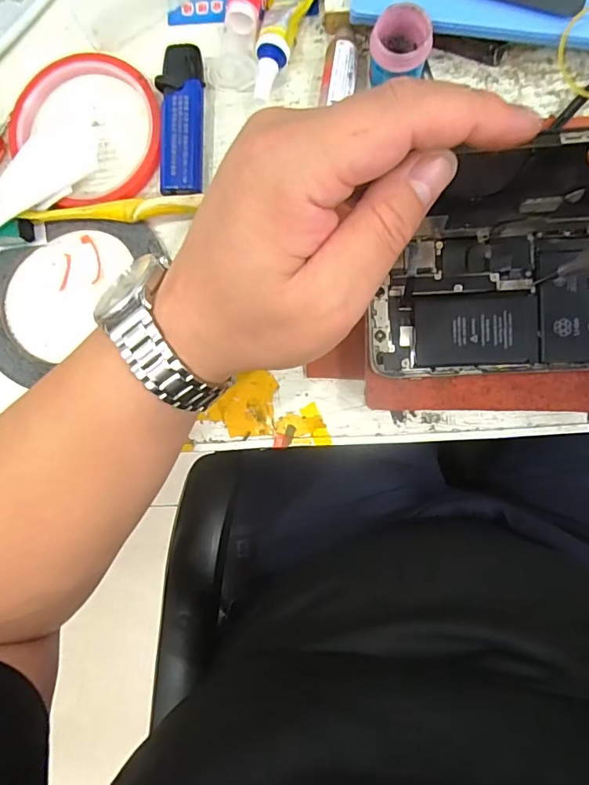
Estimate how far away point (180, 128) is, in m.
0.274
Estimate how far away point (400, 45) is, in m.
0.246
